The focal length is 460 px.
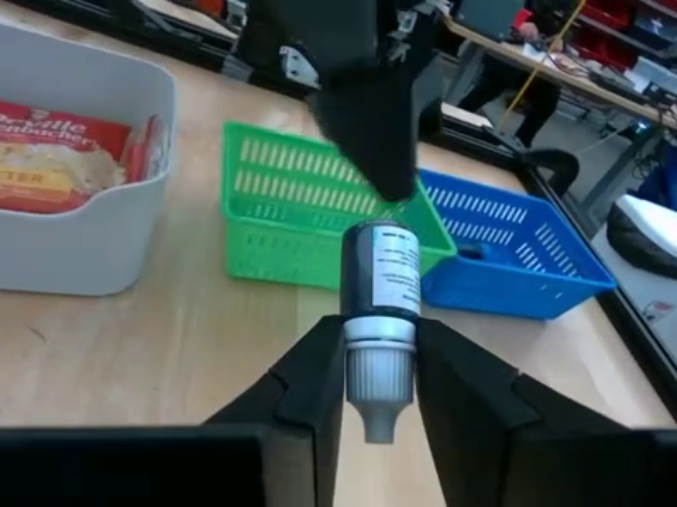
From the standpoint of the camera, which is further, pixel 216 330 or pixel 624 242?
pixel 624 242

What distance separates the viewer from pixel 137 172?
248mm

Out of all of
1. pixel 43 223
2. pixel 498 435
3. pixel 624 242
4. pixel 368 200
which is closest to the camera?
pixel 498 435

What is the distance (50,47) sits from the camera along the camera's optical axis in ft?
0.870

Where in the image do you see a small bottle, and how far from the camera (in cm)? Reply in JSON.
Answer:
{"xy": [381, 289], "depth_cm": 9.9}

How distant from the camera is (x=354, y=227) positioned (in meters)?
0.107

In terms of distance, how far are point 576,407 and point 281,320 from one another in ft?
0.743

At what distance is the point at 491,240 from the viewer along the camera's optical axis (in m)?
0.433

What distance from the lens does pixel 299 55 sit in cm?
53.6

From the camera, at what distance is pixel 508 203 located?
41.6cm

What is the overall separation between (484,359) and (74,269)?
0.211 metres

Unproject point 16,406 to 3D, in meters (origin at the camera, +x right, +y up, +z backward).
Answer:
(-0.137, -0.065, -0.189)

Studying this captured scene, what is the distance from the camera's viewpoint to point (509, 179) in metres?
0.591

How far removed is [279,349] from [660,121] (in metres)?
2.609

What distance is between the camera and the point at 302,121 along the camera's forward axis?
498 mm

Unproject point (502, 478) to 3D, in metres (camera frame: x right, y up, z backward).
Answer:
(0.022, -0.030, -0.061)

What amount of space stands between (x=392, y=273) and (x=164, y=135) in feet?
0.700

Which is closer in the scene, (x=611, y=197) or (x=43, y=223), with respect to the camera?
(x=43, y=223)
